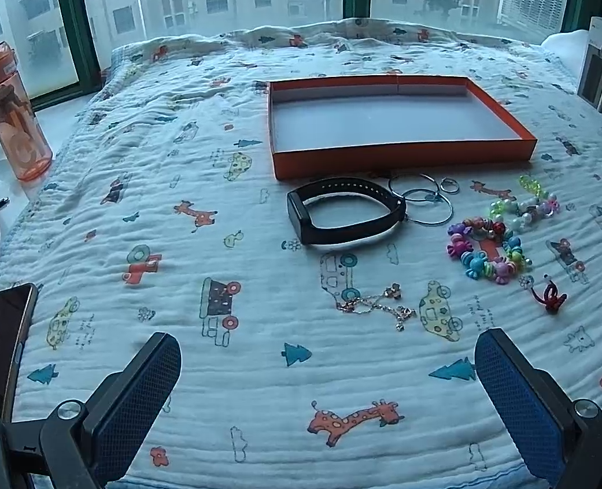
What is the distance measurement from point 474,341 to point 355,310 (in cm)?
8.4

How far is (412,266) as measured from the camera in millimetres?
258

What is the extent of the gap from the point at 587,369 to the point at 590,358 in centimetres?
1.1

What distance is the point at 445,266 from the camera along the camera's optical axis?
0.255 meters

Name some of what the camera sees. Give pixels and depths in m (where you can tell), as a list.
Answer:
- empty orange tray (401,157): 0.334 m
- red knot charm (549,293): 0.219 m
- thin gold chain (378,304)
- orange water bottle (11,114)
- translucent bead bracelet (528,203)
- colourful bead bracelet (485,249)

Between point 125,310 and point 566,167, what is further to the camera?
point 566,167

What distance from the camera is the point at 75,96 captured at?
64.6 centimetres

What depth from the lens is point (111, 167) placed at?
38.6cm

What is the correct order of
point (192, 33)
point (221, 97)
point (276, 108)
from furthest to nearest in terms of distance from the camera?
point (192, 33) → point (221, 97) → point (276, 108)

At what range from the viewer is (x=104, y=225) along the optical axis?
315 millimetres

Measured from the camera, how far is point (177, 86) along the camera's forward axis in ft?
1.731

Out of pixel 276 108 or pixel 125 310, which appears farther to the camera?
pixel 276 108

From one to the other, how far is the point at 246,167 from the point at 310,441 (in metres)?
0.271

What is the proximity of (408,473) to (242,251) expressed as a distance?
0.200 meters

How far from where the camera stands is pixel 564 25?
2.024 ft

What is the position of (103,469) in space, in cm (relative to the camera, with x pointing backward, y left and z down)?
(-6.0, 4.6, 5.1)

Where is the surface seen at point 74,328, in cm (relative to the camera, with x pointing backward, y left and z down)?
(-23.4, 18.0, 6.7)

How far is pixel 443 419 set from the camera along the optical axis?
17.2cm
